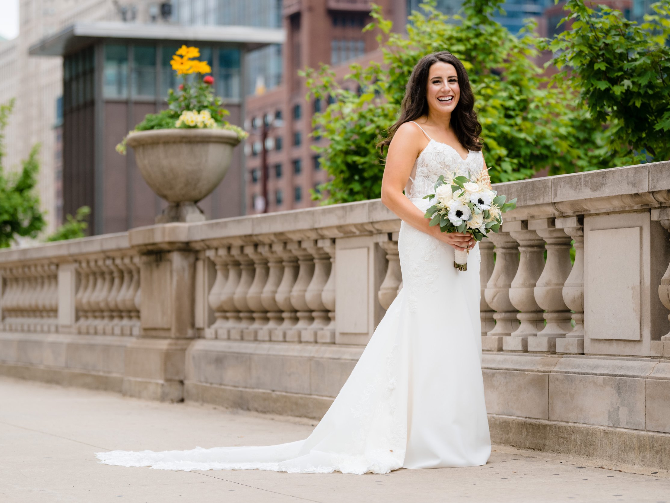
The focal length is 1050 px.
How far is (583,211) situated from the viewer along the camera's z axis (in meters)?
5.97

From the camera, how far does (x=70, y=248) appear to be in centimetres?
1236

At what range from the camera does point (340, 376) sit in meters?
7.82

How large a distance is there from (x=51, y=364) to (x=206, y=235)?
411 cm

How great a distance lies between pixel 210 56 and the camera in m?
49.8

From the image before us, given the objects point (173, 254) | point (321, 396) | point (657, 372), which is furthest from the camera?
point (173, 254)

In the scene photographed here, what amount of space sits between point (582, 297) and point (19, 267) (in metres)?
9.99

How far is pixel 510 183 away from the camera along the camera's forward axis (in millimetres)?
6499

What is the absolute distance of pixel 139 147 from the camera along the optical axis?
10402mm

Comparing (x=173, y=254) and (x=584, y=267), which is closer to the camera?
(x=584, y=267)

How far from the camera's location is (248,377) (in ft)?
29.6

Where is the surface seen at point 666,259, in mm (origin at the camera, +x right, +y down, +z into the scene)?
(1777, 41, 5621)

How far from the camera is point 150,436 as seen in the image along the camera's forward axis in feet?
24.2

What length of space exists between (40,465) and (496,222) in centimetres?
291

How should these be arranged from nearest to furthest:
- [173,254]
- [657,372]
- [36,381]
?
1. [657,372]
2. [173,254]
3. [36,381]

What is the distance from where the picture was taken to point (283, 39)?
1933 inches

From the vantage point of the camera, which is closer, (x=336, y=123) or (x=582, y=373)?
(x=582, y=373)

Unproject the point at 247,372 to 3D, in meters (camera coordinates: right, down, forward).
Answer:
(-0.75, 1.05, 9.03)

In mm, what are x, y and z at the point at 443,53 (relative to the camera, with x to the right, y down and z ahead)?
(625, -1139, 6039)

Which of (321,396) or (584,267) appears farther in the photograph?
(321,396)

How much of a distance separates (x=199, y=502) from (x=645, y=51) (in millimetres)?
6374

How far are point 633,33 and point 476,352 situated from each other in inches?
194

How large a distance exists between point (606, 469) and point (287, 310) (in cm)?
382
